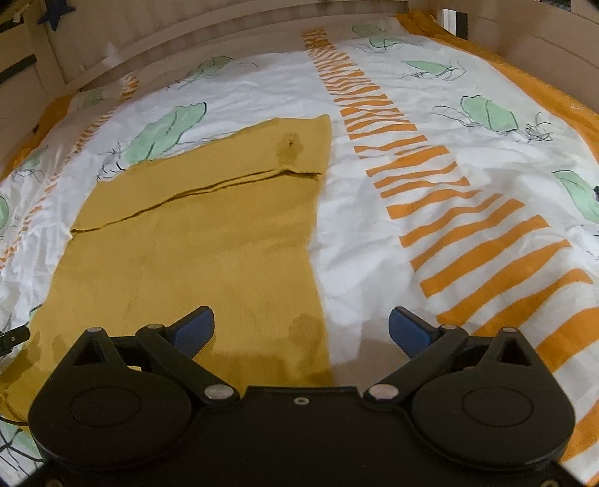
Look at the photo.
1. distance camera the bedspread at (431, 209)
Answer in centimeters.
21.4 centimeters.
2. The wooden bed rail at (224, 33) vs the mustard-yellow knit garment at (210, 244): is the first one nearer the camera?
No.
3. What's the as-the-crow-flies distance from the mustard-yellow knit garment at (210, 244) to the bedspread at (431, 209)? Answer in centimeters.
20.0 centimeters.
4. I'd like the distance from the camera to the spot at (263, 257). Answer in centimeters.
22.4 centimeters.
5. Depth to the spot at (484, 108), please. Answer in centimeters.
35.8 centimeters.
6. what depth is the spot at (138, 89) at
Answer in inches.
36.0 inches.
